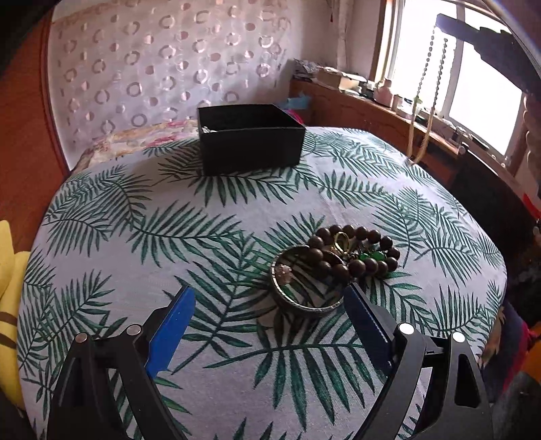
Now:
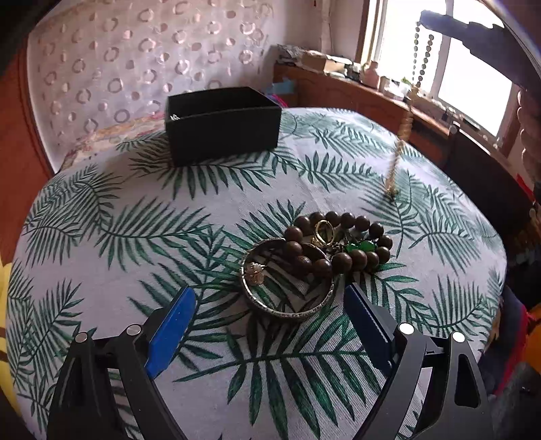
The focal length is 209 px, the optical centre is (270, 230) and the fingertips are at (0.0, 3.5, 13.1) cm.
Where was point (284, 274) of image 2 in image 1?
[306, 276]
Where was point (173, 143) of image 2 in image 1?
[205, 154]
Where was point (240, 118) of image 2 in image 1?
[269, 137]
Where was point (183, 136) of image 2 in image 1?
[215, 148]
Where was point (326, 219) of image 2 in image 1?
[344, 231]
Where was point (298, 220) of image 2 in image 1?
[319, 231]
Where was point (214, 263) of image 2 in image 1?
[246, 264]
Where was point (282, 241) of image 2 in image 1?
[306, 248]
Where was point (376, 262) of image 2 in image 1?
[385, 270]
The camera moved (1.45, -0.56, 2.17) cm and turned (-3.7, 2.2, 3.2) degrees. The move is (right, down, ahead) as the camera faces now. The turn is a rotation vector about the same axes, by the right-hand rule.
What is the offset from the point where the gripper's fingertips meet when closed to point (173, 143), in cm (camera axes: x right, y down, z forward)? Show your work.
Same point in image 1: (205, 154)
Lens distortion: too large to triangulate
Depth by eye ≈ 18.4 cm
Right of the camera ≈ -9.9 cm
Down from the camera ≈ -8.9 cm
From the fingertips = (right, down, depth) - fingertips = (-9.9, -8.9, 18.4) - (0.0, 3.5, 13.1) = (-9.9, -12.4, 5.3) cm
If I closed now, would that point be between the fingertips? no
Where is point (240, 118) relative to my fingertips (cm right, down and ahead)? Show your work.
Same point in image 1: (269, 137)
Lens distortion: too large to triangulate
Depth by eye ≈ 19.5 cm
Right of the camera ≈ -3.1 cm
Down from the camera ≈ -11.7 cm
From the fingertips = (right, down, depth) - fingertips = (-3.1, -11.7, 19.5) - (0.0, 3.5, 13.1) = (-3.1, -15.2, 6.4) cm
If I closed now, would that point be between the fingertips? no
